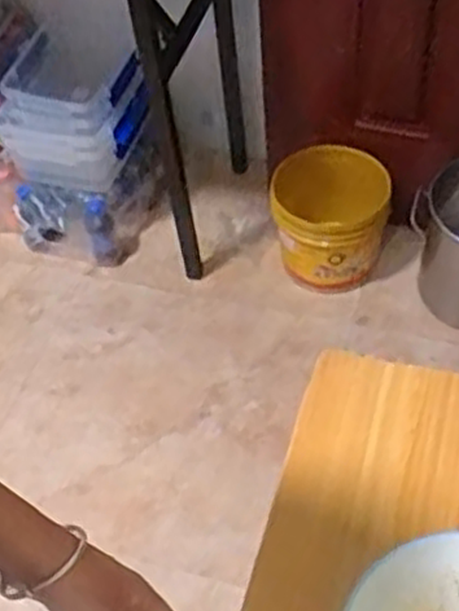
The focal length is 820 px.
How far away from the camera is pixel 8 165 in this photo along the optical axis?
1793mm

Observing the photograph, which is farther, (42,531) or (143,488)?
(143,488)

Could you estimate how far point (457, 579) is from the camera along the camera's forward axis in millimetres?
544

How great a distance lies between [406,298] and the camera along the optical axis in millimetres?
1667

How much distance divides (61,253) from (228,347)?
1.440ft

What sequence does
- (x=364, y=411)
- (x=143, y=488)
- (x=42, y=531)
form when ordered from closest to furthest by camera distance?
1. (x=42, y=531)
2. (x=364, y=411)
3. (x=143, y=488)

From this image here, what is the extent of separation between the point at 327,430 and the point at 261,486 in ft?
2.608

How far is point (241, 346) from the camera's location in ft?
5.342

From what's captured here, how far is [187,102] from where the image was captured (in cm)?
216.0

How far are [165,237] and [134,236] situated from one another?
0.123 m

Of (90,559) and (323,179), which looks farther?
(323,179)

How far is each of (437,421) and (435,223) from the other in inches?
36.21

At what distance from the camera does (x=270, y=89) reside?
184.7 cm

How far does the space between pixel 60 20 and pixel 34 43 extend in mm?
75

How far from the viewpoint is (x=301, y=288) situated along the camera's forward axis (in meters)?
1.753

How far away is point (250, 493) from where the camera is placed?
1.409m

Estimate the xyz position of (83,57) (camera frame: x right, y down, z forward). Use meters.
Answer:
(-0.290, -0.487, 1.724)

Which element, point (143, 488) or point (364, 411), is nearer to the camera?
point (364, 411)

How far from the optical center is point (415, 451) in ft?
2.144

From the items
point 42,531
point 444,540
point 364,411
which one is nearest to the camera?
point 42,531

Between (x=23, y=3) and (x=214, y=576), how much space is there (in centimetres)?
123.3

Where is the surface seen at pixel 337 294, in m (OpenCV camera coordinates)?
(0.226, -0.018, 1.721)

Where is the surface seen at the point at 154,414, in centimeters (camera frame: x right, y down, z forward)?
(-14.2, 21.3, 156.5)
